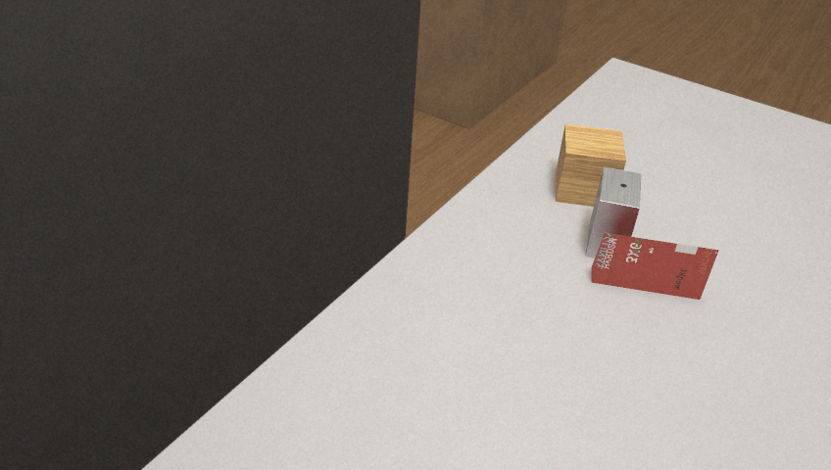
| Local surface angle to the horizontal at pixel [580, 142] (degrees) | 0 degrees |
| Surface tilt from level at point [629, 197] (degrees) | 0 degrees |
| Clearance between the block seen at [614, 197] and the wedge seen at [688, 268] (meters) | 0.013m |
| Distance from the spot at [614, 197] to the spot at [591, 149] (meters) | 0.097m |
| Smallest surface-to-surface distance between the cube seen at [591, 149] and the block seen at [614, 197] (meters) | 0.028m |
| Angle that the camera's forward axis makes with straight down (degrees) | 52 degrees |
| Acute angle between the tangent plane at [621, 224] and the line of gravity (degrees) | 0 degrees |
